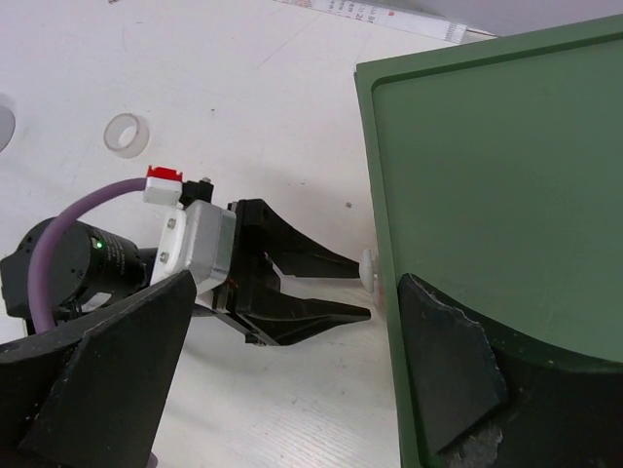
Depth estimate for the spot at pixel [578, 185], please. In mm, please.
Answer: approximately 144 mm
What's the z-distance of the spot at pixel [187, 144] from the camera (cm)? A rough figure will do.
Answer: approximately 45 cm
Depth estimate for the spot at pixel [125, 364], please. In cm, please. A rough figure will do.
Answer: approximately 10 cm
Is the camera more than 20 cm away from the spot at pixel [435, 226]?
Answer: no
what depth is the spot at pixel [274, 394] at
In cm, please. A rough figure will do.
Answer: approximately 36 cm
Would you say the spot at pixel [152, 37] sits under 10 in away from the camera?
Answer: no
